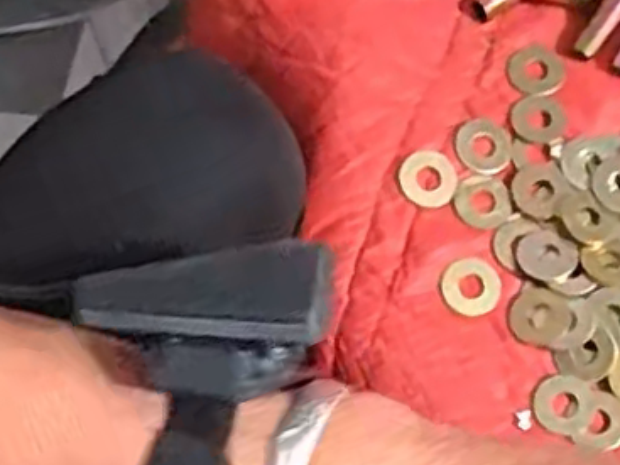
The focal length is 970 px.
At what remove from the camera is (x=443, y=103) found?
42.8 centimetres

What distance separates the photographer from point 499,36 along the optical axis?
0.445 m

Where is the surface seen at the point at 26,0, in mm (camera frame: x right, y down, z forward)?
(-269, -218, 989)

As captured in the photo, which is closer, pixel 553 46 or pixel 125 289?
pixel 125 289

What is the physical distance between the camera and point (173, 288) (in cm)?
27.0

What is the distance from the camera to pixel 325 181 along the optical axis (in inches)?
16.11

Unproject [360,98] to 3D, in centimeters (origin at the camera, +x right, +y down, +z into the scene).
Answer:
(2.3, -5.6, 42.3)

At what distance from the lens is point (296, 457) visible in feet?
0.898

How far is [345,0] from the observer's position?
0.444 meters

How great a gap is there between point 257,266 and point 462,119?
0.607 ft

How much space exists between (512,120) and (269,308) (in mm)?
198

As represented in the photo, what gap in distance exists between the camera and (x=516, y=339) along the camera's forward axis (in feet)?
1.261

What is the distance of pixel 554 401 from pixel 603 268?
59 millimetres

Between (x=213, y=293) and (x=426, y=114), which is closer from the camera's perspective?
(x=213, y=293)

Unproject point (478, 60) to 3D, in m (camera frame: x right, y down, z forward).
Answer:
(0.077, -0.077, 0.441)

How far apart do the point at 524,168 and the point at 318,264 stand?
6.73 inches

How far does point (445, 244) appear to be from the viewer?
40.0 centimetres

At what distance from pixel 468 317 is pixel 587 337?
48 mm

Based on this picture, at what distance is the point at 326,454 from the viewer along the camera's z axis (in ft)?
0.901

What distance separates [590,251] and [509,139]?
6.1 centimetres
